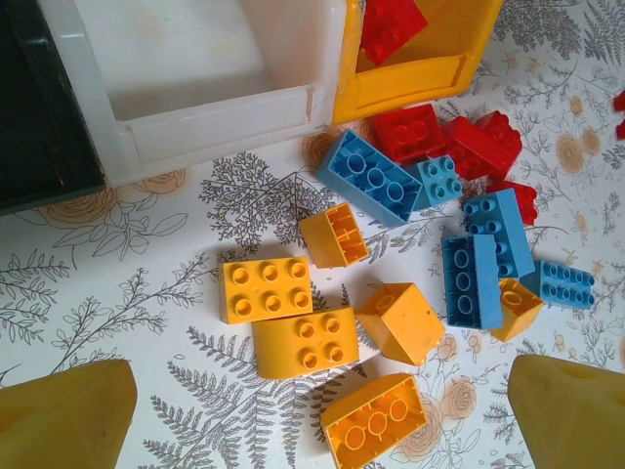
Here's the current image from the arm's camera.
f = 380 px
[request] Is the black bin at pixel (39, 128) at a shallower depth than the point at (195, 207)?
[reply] yes
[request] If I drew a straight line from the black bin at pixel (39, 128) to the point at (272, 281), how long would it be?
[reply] Straight line: 0.120 m.
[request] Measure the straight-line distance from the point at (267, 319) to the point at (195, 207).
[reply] I get 0.074 m.
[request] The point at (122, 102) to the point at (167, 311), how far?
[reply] roughly 0.113 m
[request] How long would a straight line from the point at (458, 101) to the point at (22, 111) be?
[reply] Just about 0.289 m.
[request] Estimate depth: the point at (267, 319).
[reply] Around 0.210 m.
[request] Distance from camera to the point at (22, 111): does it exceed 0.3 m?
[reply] no
